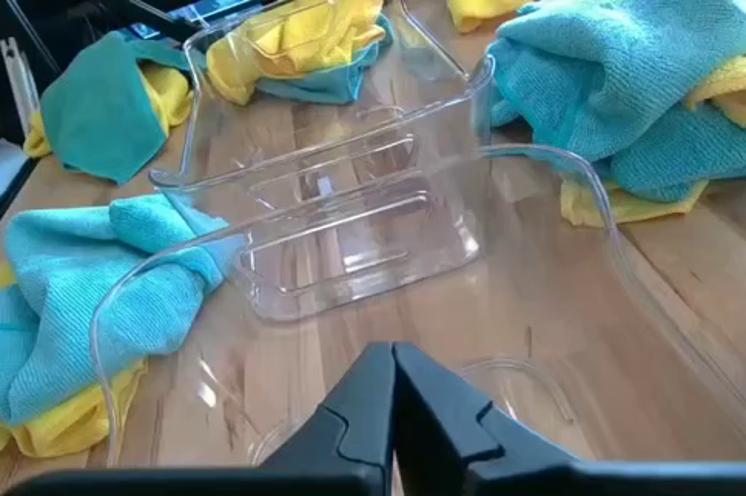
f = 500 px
What distance lies between the teal towel at column 5, row 351 and the tips of the gripper, in centimetres? -> about 24.8 cm
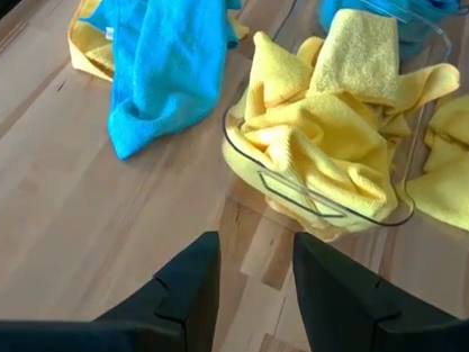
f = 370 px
What distance lies between the light-blue towel at column 163, row 17 and the tips of the gripper, in centimetres? -> about 36.2 cm
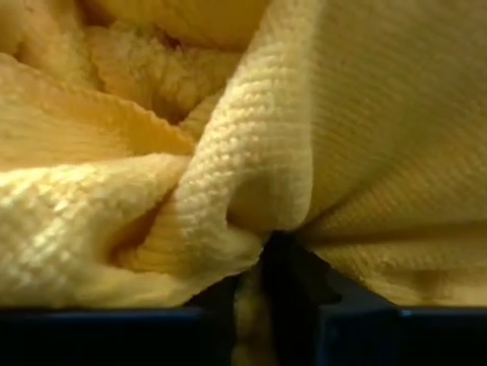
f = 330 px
What distance lies between the yellow cloth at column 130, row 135 and the tips of the gripper, in centimetres? -> about 5.1 cm
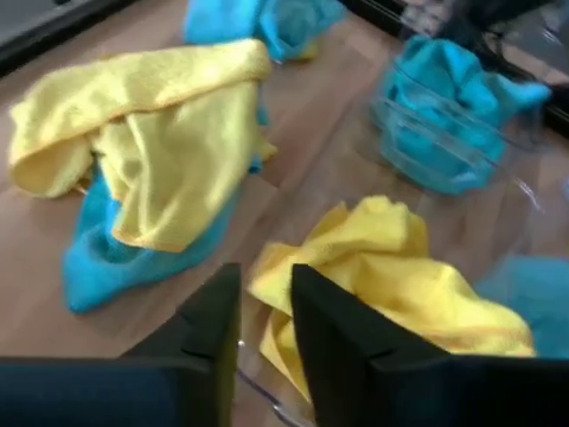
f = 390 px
What distance lies between the yellow microfiber towel at column 365, row 244 and the tips of the gripper, in centimetres? -> about 20.0 cm
